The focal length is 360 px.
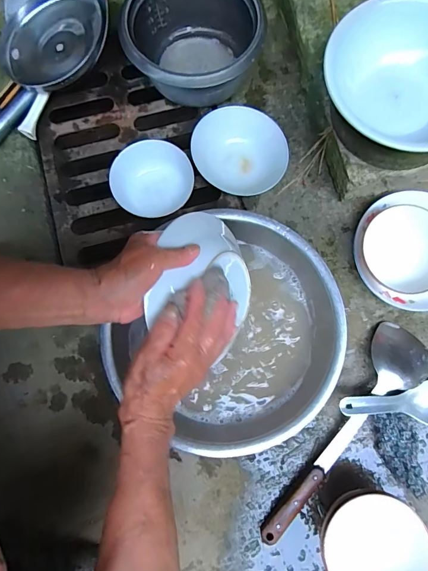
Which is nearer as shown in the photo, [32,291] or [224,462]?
[32,291]

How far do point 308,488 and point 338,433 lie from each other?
3.35 inches

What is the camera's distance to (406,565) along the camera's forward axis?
0.415 m

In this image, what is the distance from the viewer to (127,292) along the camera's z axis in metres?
0.358

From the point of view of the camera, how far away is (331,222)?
58.7 cm

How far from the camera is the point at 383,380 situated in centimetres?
51.0

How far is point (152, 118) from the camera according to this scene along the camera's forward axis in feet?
2.128

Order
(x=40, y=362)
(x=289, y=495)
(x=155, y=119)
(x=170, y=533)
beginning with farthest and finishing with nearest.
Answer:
(x=155, y=119) > (x=40, y=362) > (x=289, y=495) > (x=170, y=533)

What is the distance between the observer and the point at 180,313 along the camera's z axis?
369 millimetres

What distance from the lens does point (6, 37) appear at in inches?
26.08

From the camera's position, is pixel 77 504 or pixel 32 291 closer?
pixel 32 291

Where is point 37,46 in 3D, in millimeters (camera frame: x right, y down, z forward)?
(-302, -414, 659)

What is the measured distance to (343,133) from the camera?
1.739 feet

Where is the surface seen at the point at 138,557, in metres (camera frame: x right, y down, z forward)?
(-0.057, 0.212, 0.289)

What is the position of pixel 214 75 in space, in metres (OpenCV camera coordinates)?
(0.002, -0.311, 0.542)

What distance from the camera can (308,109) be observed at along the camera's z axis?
0.633 metres

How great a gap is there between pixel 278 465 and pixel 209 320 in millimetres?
287

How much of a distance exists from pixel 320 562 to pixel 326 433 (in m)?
0.168

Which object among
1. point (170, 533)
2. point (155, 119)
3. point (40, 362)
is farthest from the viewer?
point (155, 119)

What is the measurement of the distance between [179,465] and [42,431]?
0.210 metres

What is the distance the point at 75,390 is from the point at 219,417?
226 millimetres

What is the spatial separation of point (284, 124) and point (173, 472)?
1.929 feet

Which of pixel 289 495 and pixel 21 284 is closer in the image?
pixel 21 284
